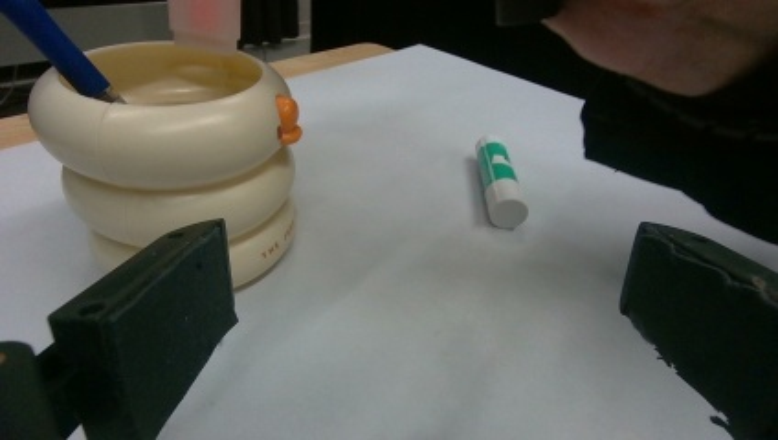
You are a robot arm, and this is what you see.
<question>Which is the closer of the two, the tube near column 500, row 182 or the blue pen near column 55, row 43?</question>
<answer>The blue pen.</answer>
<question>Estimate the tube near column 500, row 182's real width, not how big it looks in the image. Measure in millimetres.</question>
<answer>24 mm.</answer>
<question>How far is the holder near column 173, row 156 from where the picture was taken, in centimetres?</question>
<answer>15 cm.</answer>
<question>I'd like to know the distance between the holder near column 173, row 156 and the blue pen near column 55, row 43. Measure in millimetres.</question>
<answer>62 mm.</answer>
